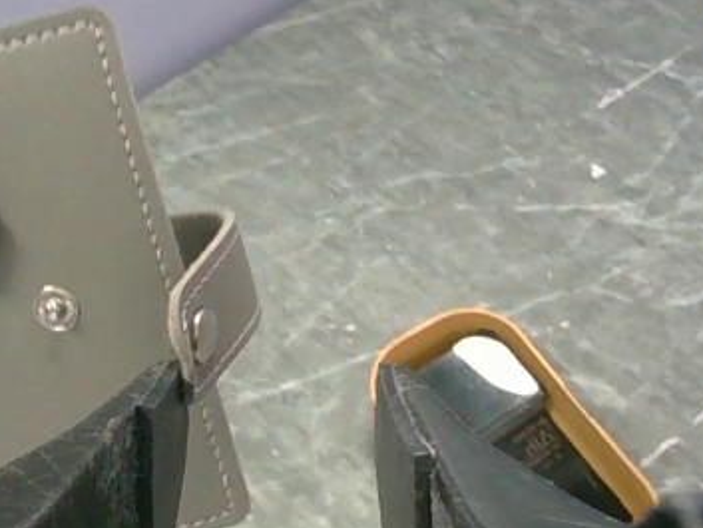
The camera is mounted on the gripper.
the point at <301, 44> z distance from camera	0.778 m.
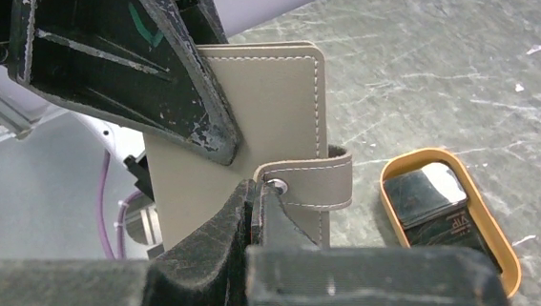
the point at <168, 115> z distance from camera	0.153 m.
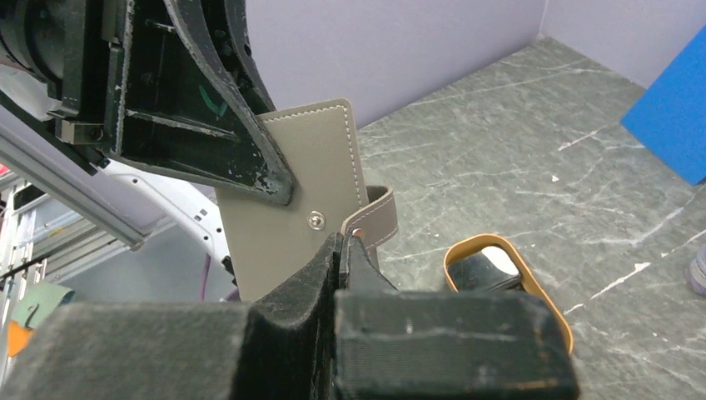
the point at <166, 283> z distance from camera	0.653 m.
